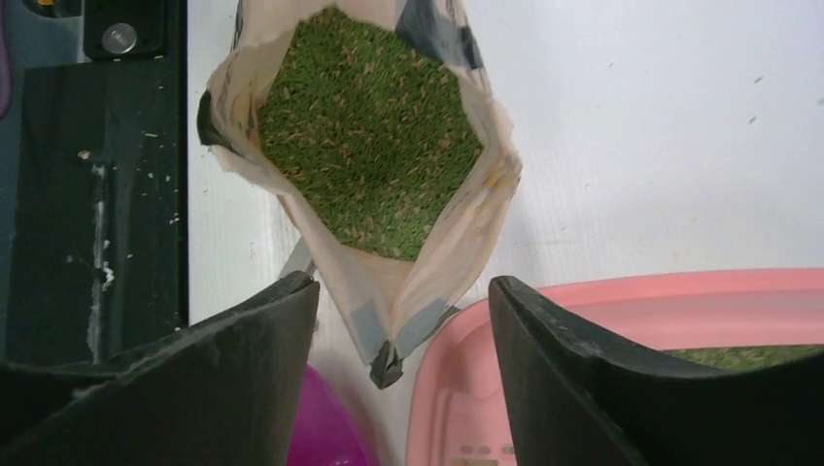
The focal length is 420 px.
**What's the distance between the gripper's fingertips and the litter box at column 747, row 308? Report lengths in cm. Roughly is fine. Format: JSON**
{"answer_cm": 23}

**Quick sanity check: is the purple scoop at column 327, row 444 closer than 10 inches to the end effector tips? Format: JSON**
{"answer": true}

